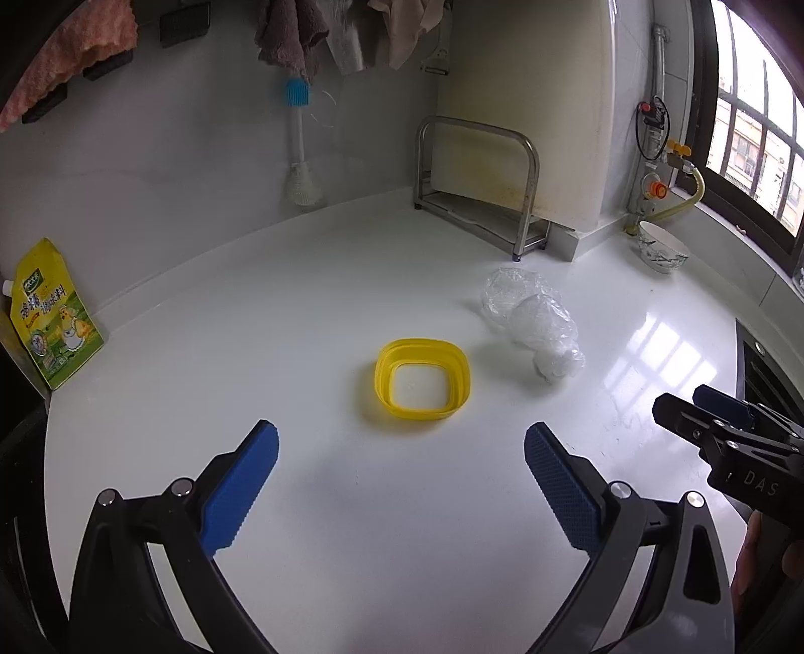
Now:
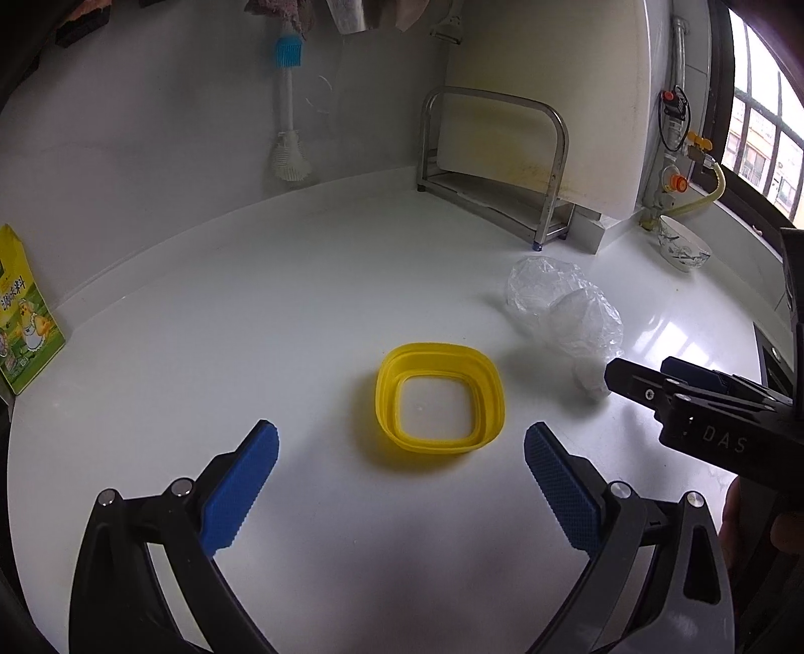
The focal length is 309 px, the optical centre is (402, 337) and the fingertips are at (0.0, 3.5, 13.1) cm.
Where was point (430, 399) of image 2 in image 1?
[417, 380]
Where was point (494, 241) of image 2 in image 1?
[480, 252]
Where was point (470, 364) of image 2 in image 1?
[447, 354]
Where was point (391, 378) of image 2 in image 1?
[387, 365]
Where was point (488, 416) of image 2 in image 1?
[460, 391]
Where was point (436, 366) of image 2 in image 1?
[422, 356]
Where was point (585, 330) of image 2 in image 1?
[538, 327]
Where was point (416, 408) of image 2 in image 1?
[406, 387]
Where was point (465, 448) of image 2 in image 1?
[443, 414]
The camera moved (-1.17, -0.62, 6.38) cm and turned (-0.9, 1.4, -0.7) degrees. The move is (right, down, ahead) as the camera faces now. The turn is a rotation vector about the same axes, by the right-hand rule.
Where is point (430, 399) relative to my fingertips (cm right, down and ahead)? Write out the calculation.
In image 1: (417, 380)
Lens distortion: small
With the camera's turn undone = (417, 380) rotated by (0.9, -1.4, 0.7) degrees = (409, 375)
Disparity in y = 375 - 399 = -24 px
Pixels from centre = 375 - 337 = 38 px
Depth = (focal length * move down - pixels from centre * move ahead) / disparity = (309 * (-0.62) - 38 * 6.38) / (-24) = (-191.58 - 242.44) / (-24) = -434.02 / (-24) = 18.1 cm
Right of the camera = (x - centre x) * depth / focal length = (430 - 402) * 18.1 / 309 = 1.6 cm
Down from the camera = (y - centre y) * depth / focal length = (399 - 337) * 18.1 / 309 = 3.6 cm
Offset = (right, down, depth) - fingertips = (1.6, 3.6, 18.1) - (0.0, 3.5, 13.1) = (1.6, 0.1, 5.0) cm
If I closed now, would that point be between the fingertips? no
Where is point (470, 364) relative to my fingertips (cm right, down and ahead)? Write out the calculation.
In image 1: (447, 354)
Lens distortion: small
With the camera's turn undone = (447, 354) rotated by (0.9, -1.4, 0.7) degrees = (439, 350)
Disparity in x = 439 - 470 = -31 px
Pixels from centre = 439 - 402 = 37 px
Depth = (focal length * move right - pixels from centre * move ahead) / disparity = (309 * (-1.17) - 37 * 6.38) / (-31) = (-361.53 - 236.06) / (-31) = -597.59 / (-31) = 19.3 cm
Right of the camera: about 4.4 cm
Down from the camera: about 1.7 cm
Offset = (right, down, depth) - fingertips = (4.4, 1.7, 19.3) - (0.0, 3.5, 13.1) = (4.4, -1.8, 6.2) cm
If I closed now, would that point be between the fingertips? no
